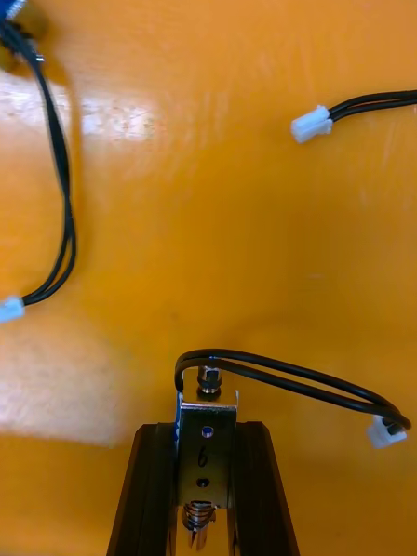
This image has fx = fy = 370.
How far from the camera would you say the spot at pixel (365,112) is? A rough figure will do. 9 cm
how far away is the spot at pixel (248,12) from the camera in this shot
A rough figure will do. 8 cm
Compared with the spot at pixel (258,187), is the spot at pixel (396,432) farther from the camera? Yes
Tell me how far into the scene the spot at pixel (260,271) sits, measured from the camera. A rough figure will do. 10 cm
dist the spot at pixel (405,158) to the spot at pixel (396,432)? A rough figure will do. 8 cm
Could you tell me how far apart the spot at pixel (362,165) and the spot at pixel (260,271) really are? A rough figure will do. 4 cm
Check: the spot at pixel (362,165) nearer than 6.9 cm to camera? No
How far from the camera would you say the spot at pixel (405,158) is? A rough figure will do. 9 cm
